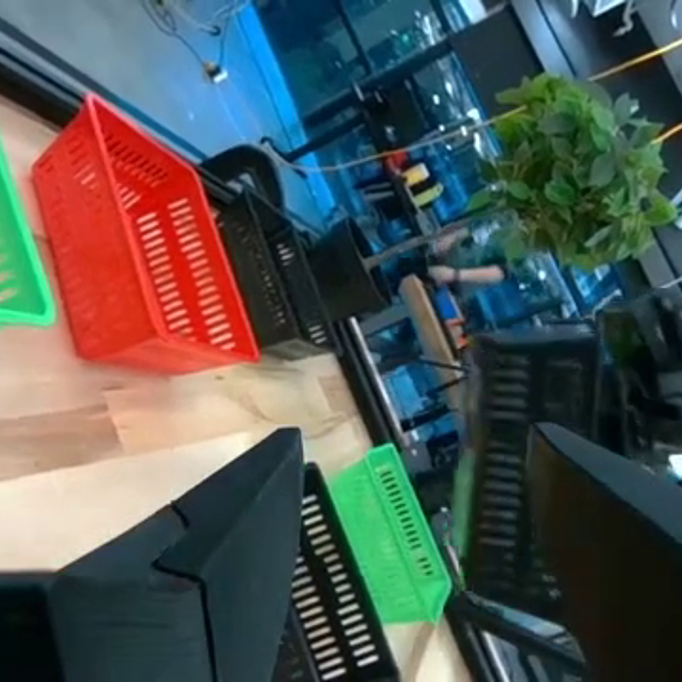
Input: Which vertical way does the arm shift, in its camera's picture, to aim straight at the green basket near <396, 552>?
(A) down (B) up
Output: (A) down
Input: Which vertical way does the arm shift, in its camera's picture, to aim straight at the red basket near <97, 167>?
(A) down (B) up
Output: (B) up
Input: Which vertical way does the arm shift, in its camera's picture, to aim straight at the black basket near <338, 622>?
(A) up (B) down
Output: (B) down
